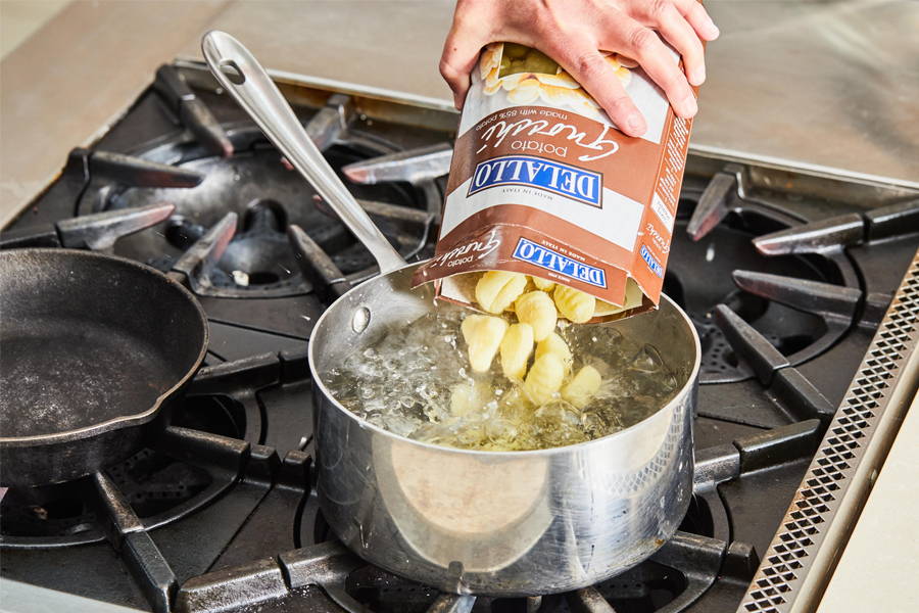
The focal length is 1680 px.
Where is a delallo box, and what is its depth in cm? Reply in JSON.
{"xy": [559, 186], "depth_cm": 86.4}
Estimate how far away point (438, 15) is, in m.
1.403
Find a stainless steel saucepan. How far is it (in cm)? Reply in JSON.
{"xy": [464, 485], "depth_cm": 80.7}
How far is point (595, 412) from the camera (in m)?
0.891
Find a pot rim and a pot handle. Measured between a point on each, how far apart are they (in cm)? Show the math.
Pot rim: pixel (497, 454), depth ≈ 79.1 cm
Pot handle: pixel (291, 138), depth ≈ 96.3 cm
Offset in the image plane ≈ 20.2 cm
Depth offset = 96.3 - 79.1 = 17.2 cm
Total distance = sqrt(offset in the image plane^2 + depth offset^2) = sqrt(20.2^2 + 17.2^2) = 26.5 cm
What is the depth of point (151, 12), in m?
1.412
